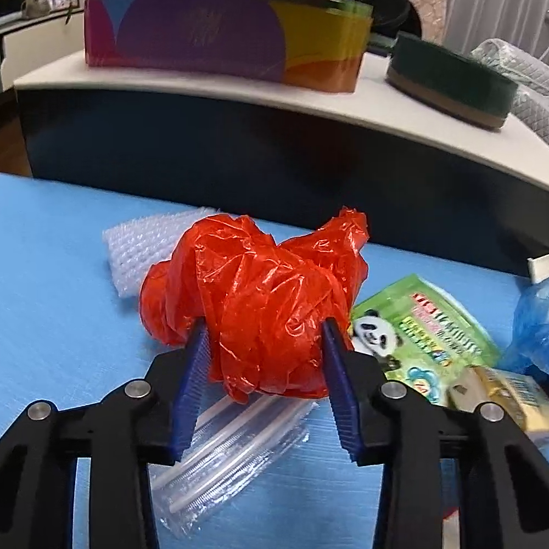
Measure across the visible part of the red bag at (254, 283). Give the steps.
Physical size ≈ 6.5 cm
Endpoints: (251, 220), (259, 390)
Apparent size = sqrt((259 - 251)^2 + (390 - 220)^2) = 170 px
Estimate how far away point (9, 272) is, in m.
0.189
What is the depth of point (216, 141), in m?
0.233
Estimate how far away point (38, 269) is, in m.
0.197
